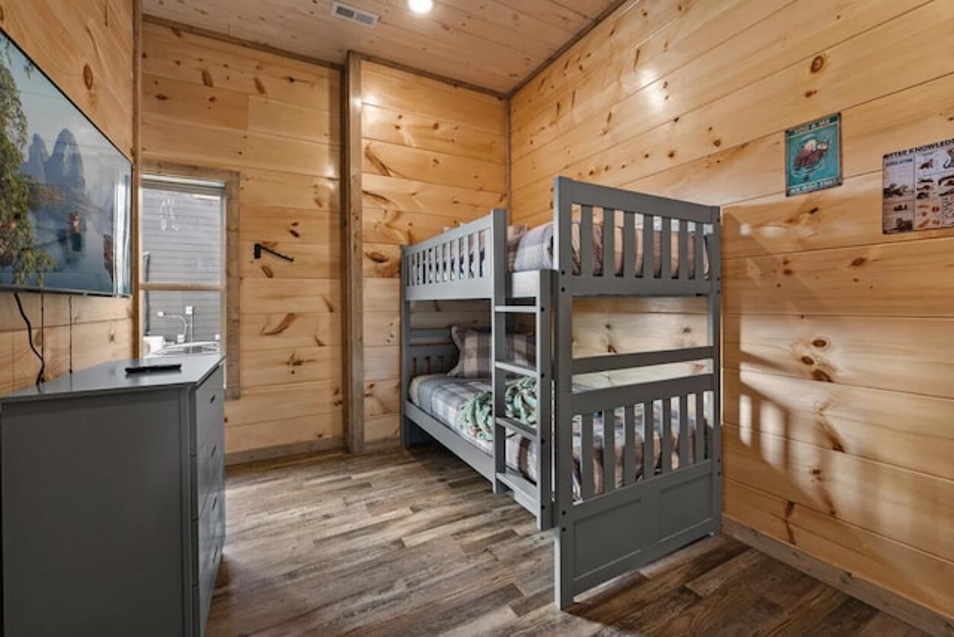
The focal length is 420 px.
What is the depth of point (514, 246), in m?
1.840
